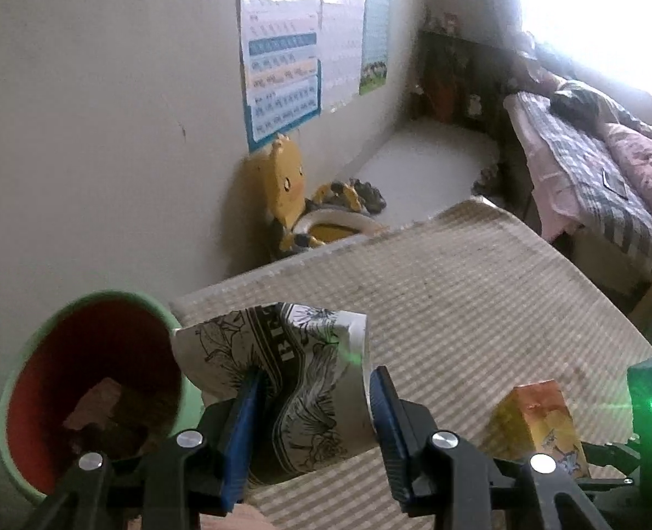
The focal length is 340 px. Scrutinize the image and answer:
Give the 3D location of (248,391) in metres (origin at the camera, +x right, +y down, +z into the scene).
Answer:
(-0.024, 0.038, 0.095)

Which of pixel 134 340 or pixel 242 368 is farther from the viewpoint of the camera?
pixel 134 340

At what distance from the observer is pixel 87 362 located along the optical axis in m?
0.326

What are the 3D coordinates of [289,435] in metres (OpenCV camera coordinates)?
(-0.011, 0.052, 0.093)

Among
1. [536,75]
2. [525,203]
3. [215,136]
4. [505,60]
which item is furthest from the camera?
[505,60]

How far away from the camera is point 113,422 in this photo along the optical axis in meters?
0.297

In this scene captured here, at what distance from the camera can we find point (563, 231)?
56.7cm

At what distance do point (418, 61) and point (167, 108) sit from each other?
2.251 m

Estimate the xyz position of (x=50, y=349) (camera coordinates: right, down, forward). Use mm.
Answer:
(-323, 91, 287)

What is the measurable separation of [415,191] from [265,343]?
4.770 ft

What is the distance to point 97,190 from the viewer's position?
43.1cm

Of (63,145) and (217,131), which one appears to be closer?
(63,145)

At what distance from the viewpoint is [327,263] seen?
16.00 inches

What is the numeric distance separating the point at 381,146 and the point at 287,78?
3.625ft

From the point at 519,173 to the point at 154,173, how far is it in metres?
1.515

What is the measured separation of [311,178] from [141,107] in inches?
29.27

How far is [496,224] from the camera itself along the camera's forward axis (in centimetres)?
49.1

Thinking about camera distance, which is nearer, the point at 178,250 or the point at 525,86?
the point at 178,250

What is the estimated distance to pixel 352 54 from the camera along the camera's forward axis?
111.2 cm

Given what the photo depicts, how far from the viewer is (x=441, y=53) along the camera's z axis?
208.5 centimetres

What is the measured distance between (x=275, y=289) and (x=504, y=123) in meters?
2.454

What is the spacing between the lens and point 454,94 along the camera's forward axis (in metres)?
2.193

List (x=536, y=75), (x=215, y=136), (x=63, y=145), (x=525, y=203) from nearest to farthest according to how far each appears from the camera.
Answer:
(x=63, y=145)
(x=215, y=136)
(x=525, y=203)
(x=536, y=75)
